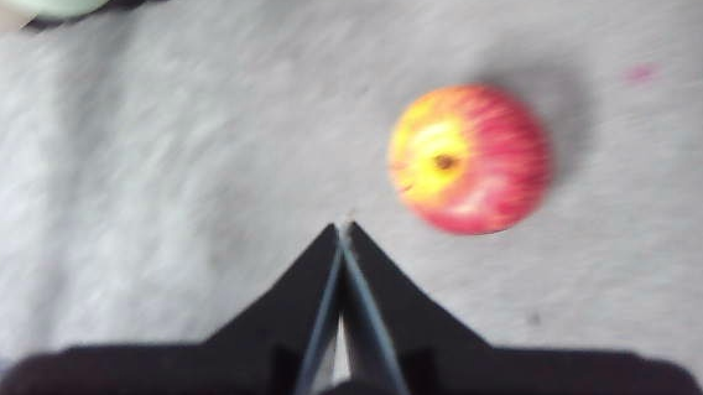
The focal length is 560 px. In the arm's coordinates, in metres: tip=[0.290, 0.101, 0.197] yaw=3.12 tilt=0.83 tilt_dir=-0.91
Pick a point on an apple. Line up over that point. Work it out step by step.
Apple: at (470, 159)
Spot straight below the gripper: (552, 254)
Gap right in the image ≈ -0.014 m
Gap up in the image ≈ 0.040 m
Image right, in the arm's axes = (cos(yaw), sin(yaw)) = (cos(3.12), sin(3.12)) = (-1.000, 0.022)
Image up, in the arm's axes = (-sin(yaw), cos(yaw)) = (-0.022, -1.000)
Move = gap right × image right + gap up × image up = -0.014 × (-1.000, 0.022) + 0.040 × (-0.022, -1.000) = (0.013, -0.040) m
New position = tip + move = (0.290, 0.101) + (0.013, -0.040) = (0.303, 0.061) m
Distance to move = √(0.013² + (-0.040)²) = 0.042 m
Lined up before moving (within 0.02 m)? 0.042 ≥ 0.02, so no
